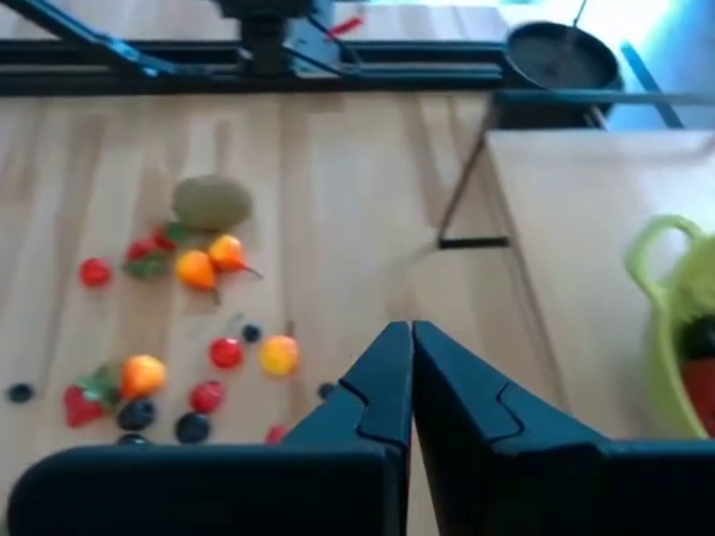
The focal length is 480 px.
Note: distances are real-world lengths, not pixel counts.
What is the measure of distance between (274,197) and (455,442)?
437mm

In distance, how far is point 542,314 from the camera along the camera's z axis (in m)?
0.271

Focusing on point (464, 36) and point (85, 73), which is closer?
point (85, 73)

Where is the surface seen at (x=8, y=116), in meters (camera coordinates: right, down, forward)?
(-0.369, -0.160, 0.519)

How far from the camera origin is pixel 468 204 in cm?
49.7

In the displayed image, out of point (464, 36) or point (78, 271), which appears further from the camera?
point (464, 36)

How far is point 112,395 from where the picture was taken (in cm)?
36.0

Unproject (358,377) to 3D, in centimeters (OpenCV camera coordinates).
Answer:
(0.0, 1.7, 7.7)

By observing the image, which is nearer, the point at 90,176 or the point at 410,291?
the point at 410,291

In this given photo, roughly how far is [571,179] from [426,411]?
0.286 metres

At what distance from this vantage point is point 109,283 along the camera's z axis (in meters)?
0.425

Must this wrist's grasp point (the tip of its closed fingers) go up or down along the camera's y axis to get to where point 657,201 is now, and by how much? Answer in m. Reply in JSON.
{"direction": "up", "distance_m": 0.063}

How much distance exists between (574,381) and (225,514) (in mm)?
250

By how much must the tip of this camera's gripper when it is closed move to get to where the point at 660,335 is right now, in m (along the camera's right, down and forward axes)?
(0.107, 0.008, 0.079)

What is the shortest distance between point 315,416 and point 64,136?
0.559 meters

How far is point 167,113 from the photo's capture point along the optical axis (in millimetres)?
537

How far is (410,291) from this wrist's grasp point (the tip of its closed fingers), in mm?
332

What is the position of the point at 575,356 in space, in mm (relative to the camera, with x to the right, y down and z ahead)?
(118, 48, 257)

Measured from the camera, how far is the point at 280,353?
375 mm

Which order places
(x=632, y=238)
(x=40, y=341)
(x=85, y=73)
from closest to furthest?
1. (x=632, y=238)
2. (x=40, y=341)
3. (x=85, y=73)

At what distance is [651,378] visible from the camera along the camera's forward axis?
0.194 meters

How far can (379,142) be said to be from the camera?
536 millimetres

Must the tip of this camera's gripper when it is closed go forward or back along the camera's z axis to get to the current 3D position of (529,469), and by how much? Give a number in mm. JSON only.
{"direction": "back", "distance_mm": 63}

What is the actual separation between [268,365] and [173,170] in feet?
0.791

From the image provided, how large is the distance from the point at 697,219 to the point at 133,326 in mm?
430

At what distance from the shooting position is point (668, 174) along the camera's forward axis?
332 millimetres

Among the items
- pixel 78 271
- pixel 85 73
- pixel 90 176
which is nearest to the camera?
pixel 78 271
